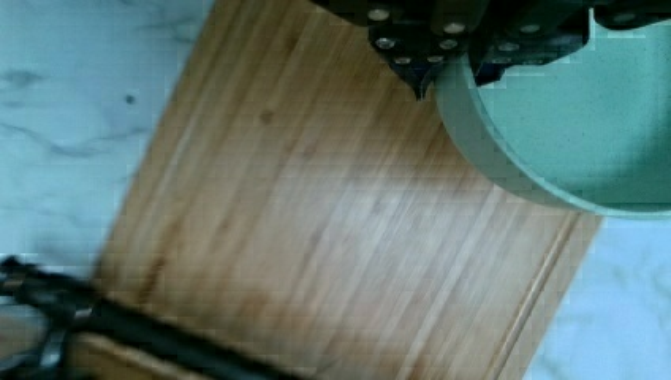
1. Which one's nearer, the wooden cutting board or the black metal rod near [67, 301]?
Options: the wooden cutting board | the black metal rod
the black metal rod
